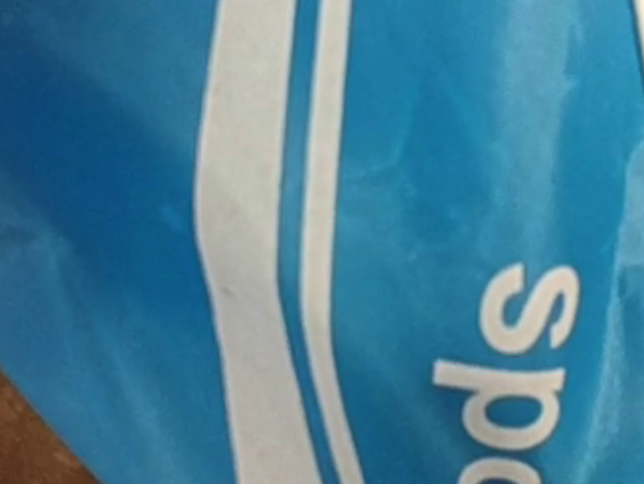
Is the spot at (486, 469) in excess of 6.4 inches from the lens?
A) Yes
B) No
B)

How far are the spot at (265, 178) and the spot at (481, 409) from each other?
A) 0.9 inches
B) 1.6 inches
B)

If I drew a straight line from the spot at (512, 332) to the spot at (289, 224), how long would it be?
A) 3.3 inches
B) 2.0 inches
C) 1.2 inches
C)

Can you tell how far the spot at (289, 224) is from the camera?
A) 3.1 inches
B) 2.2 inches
A)

